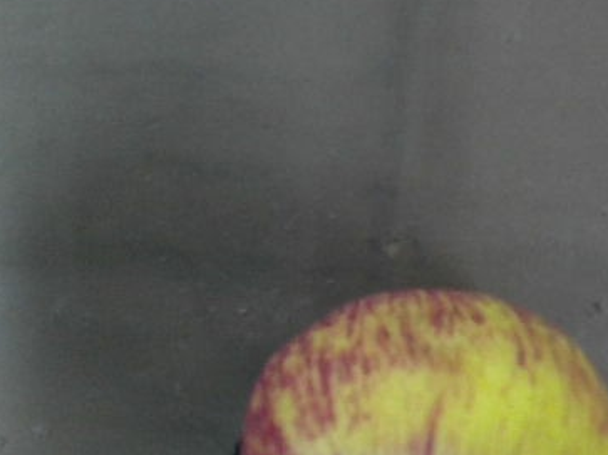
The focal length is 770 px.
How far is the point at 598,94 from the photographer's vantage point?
14.3 centimetres

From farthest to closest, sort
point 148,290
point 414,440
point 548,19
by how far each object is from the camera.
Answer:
point 148,290 → point 548,19 → point 414,440

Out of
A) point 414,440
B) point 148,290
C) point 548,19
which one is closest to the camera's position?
point 414,440

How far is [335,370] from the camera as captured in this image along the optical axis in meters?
0.115

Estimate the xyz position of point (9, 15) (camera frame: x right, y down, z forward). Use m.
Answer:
(-0.057, -0.041, 0.153)

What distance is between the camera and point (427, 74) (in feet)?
0.478

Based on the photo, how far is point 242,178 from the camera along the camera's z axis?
15.4cm

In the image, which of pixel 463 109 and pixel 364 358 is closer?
pixel 364 358

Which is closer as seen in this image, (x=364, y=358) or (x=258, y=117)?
(x=364, y=358)

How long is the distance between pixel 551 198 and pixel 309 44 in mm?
55

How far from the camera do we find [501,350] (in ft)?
0.376

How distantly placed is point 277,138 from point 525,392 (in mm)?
69

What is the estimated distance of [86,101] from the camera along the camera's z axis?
0.155 m

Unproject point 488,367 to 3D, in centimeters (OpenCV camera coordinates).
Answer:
(2.7, 2.0, 11.2)

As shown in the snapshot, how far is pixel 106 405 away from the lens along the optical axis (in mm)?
169

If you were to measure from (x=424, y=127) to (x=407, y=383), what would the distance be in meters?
0.056

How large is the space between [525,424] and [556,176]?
5.8 cm

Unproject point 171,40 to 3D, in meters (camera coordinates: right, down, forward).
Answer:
(-0.025, -0.036, 0.150)

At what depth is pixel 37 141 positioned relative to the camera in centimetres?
15.8

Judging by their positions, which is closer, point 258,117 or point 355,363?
point 355,363

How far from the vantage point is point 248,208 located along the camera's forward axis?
15.5cm

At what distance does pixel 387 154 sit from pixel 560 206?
0.115ft

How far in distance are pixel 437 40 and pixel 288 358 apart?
6.6cm
